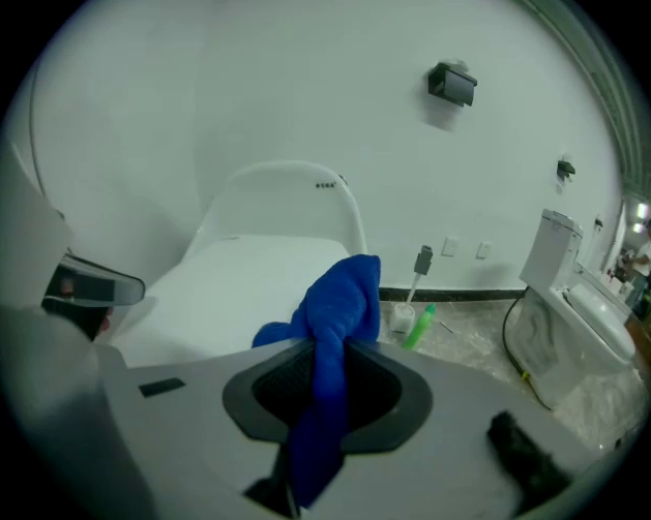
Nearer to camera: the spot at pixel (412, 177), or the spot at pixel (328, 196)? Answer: The spot at pixel (328, 196).
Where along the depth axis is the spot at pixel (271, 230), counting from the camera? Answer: Around 37.3 cm.
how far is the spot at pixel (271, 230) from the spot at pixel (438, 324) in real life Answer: Around 85.7 cm.
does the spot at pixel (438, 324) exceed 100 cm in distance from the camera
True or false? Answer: False.
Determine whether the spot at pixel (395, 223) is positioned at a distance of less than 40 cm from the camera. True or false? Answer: False.
